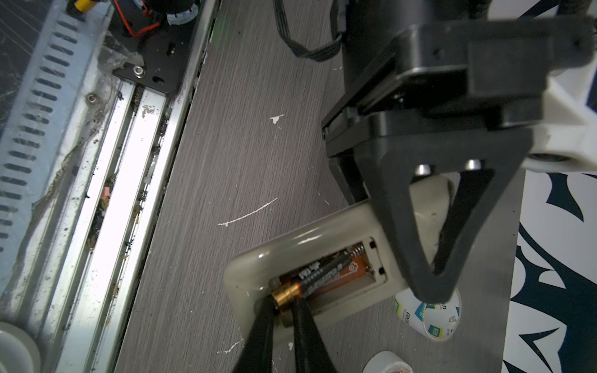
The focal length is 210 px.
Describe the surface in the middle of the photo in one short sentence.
It is a grey, finely streaked surface with some pale scratches.
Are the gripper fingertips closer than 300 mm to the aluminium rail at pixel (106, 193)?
Yes.
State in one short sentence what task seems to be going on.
A battery seems to be being put into or taken out of a pale handheld device by robot grippers.
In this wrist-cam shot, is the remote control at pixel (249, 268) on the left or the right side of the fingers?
Left, that's it.
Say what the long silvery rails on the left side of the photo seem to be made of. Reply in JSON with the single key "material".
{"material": "metal"}
